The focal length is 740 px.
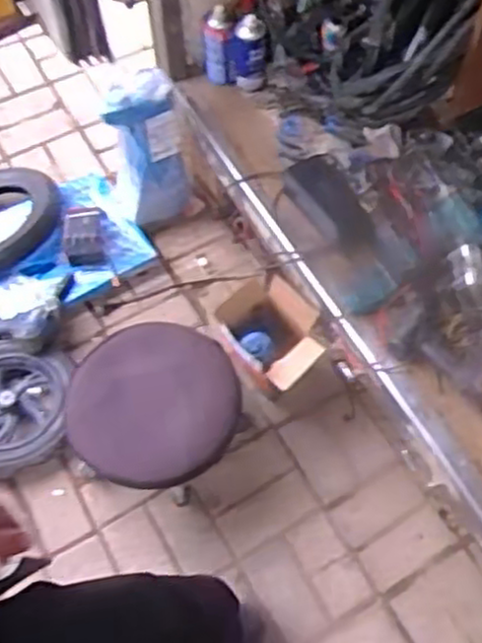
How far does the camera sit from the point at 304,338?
1.433 metres

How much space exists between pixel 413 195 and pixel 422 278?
0.656 ft

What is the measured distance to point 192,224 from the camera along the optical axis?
180.1 cm

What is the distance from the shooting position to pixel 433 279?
1340mm

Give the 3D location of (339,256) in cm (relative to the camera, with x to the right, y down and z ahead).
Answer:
(19.1, -12.4, 141.2)

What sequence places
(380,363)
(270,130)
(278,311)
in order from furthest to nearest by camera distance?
(270,130) > (278,311) > (380,363)

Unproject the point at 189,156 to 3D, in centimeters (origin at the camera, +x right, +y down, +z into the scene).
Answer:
(-11.3, -37.6, 170.1)

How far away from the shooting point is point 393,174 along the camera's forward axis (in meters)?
1.485

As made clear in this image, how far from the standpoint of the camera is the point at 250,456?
1.527m

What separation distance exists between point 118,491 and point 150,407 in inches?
9.01

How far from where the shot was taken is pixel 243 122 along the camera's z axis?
1.668m

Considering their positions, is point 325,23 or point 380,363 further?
point 325,23

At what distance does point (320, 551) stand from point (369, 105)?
873mm

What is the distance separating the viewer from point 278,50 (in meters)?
1.537

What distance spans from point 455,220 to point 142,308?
73.9 cm

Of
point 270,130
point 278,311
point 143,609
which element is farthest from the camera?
point 270,130

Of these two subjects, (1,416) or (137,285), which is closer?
(1,416)

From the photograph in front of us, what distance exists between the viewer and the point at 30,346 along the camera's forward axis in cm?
160.7

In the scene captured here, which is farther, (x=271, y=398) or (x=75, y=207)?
(x=75, y=207)

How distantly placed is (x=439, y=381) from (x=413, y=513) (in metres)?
0.331

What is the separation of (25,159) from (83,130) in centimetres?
16.4

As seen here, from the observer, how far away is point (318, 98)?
4.926 feet

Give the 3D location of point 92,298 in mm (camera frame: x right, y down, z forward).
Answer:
(-327, -53, 1705)
